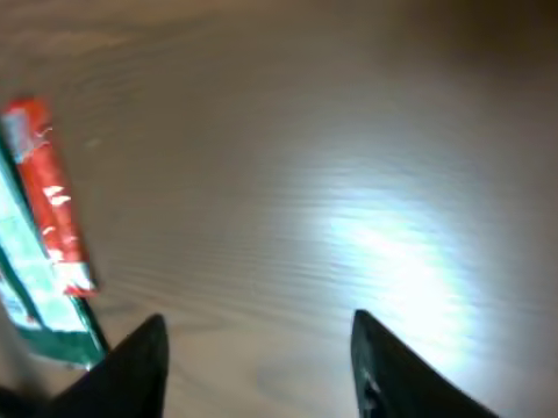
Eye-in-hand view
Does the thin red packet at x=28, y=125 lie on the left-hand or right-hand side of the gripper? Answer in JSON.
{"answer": "left"}
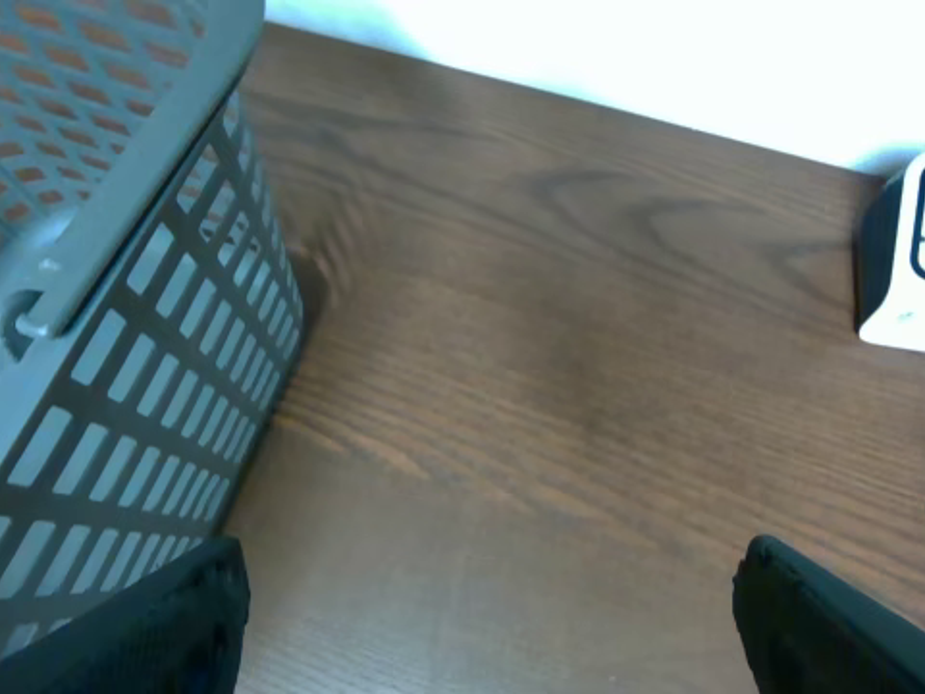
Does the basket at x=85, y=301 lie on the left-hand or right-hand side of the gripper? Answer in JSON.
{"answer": "left"}
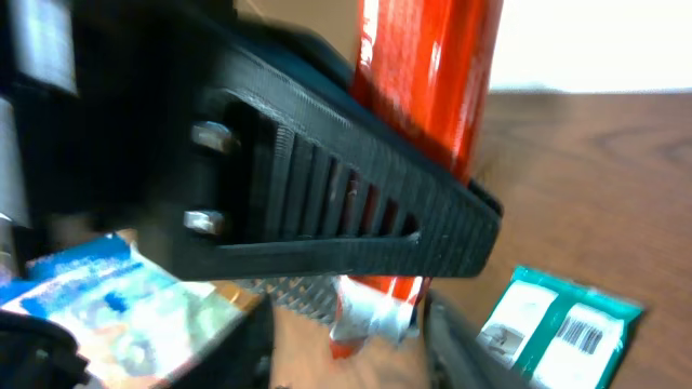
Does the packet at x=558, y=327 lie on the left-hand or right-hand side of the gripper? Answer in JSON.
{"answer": "right"}
